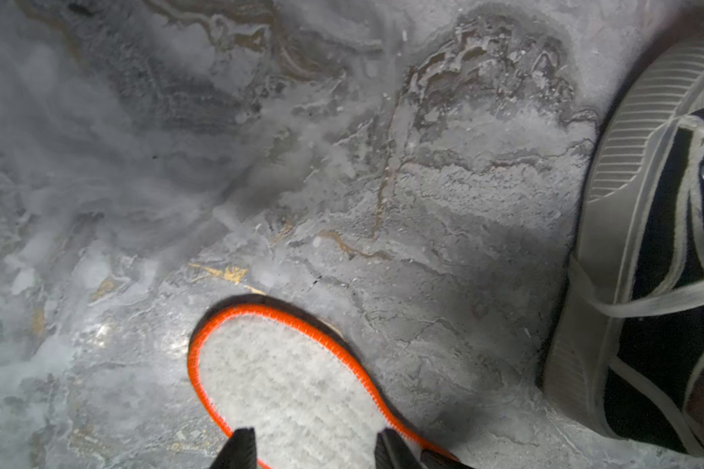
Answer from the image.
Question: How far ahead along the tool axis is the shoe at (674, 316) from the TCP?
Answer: 8.6 centimeters

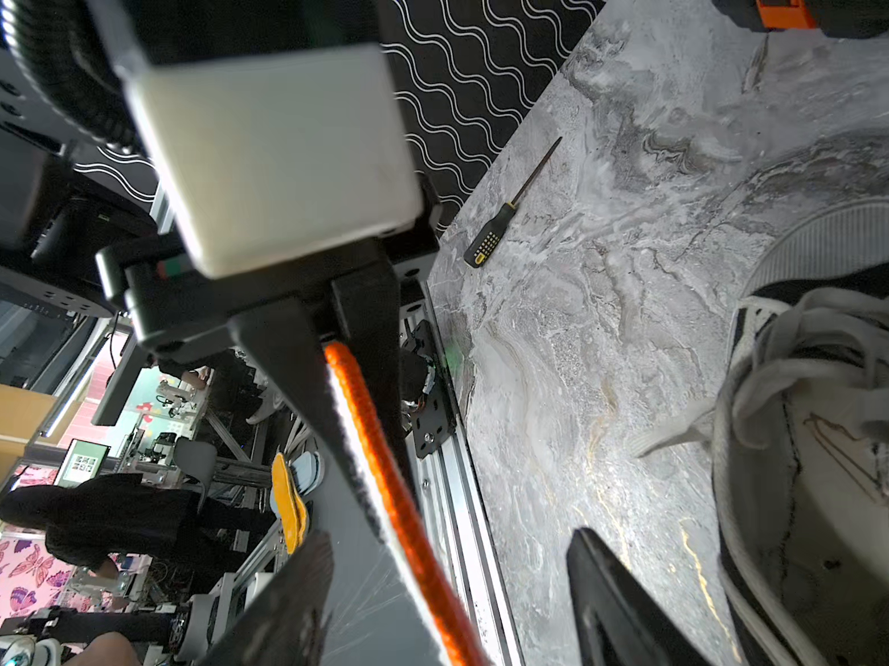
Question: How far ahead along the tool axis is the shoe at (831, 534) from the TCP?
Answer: 6.0 centimeters

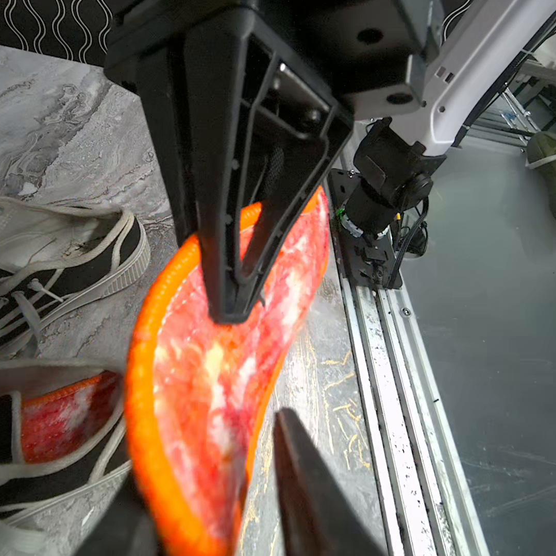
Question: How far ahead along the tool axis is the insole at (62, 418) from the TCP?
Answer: 11.2 centimeters

